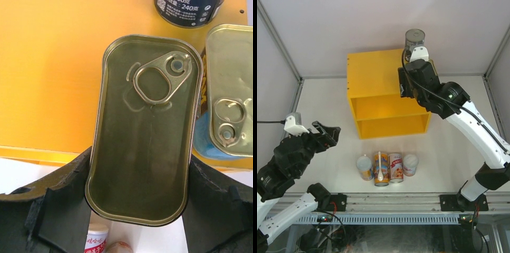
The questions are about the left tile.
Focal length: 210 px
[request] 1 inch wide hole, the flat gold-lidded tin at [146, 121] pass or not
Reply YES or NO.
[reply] NO
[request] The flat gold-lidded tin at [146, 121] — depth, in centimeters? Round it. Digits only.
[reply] 11
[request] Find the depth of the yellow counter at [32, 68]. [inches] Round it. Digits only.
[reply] 8
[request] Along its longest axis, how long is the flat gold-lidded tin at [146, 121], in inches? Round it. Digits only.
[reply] 4
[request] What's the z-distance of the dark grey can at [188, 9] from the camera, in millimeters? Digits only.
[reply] 192
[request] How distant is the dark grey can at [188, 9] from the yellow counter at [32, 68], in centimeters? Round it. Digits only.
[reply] 16
